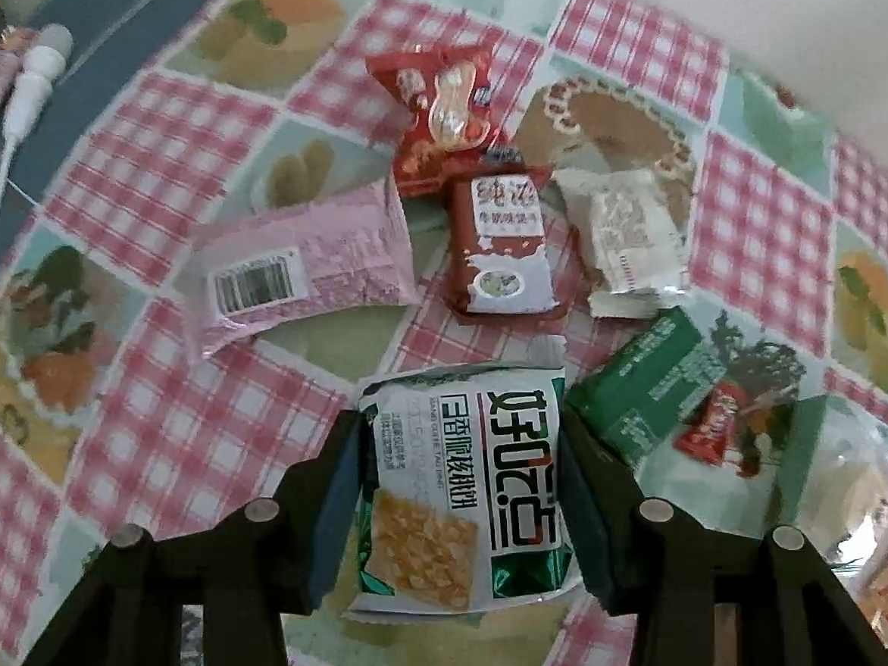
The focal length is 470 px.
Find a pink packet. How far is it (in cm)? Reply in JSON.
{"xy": [304, 269], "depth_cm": 17.5}
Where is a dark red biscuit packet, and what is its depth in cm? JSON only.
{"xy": [505, 246], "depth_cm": 19.9}
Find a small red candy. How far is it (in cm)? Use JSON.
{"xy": [714, 428], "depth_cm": 19.3}
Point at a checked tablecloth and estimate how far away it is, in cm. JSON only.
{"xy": [168, 148], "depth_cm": 22.6}
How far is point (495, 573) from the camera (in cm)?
10.0
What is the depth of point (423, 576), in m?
0.100
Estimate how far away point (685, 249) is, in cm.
23.7
